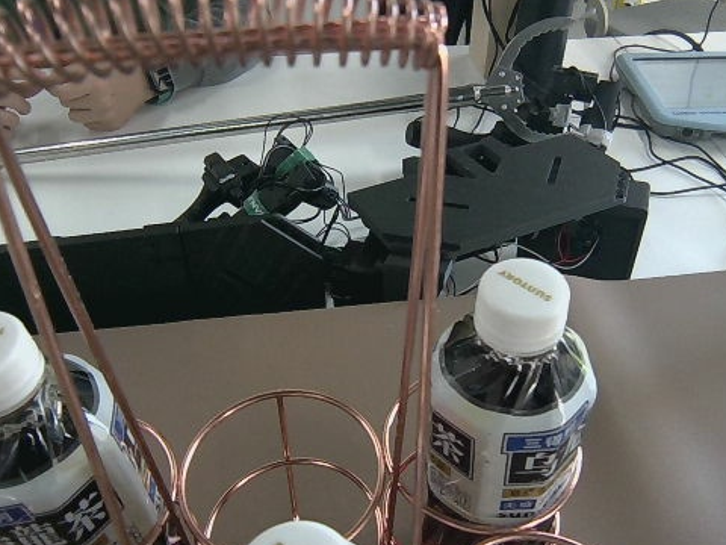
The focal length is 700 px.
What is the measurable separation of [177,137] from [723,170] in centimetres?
66.6

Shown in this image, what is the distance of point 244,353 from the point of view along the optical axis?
503 mm

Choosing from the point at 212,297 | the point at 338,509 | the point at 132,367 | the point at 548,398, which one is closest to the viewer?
the point at 548,398

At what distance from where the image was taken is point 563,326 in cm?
23.0

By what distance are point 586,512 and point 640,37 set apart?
3.185ft

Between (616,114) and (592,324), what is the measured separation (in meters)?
0.41

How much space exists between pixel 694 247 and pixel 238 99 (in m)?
0.63

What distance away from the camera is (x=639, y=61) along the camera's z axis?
103.2cm

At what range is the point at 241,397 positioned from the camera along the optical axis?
0.47 meters

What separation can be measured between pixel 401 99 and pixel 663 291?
1.280ft

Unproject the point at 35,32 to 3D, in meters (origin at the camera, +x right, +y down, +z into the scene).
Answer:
(-0.057, -0.042, 0.127)

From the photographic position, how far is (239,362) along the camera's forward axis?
49.6 centimetres

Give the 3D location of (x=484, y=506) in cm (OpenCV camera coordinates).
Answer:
(4.8, 9.3, 27.4)

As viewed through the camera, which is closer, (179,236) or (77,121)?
(179,236)

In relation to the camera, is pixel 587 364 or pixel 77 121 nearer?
pixel 587 364

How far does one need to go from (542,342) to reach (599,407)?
25.9 cm

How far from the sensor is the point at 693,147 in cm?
90.5

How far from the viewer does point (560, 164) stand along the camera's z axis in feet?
2.11

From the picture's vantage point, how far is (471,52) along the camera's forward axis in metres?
1.11

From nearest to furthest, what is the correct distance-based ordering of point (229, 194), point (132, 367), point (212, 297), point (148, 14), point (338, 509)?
point (148, 14)
point (338, 509)
point (132, 367)
point (212, 297)
point (229, 194)

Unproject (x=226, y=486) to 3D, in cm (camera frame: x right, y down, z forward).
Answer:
(-8.2, 12.8, 42.0)

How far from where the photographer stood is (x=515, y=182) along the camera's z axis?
62.1cm

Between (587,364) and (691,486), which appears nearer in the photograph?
(587,364)
